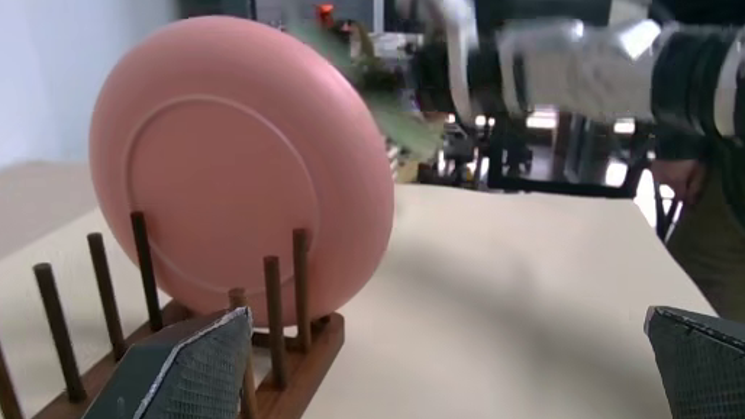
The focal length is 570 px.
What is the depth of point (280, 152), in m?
0.30
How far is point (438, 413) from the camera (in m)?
0.33
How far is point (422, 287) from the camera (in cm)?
46.2
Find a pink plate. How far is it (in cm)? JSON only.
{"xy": [239, 173], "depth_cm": 31.5}
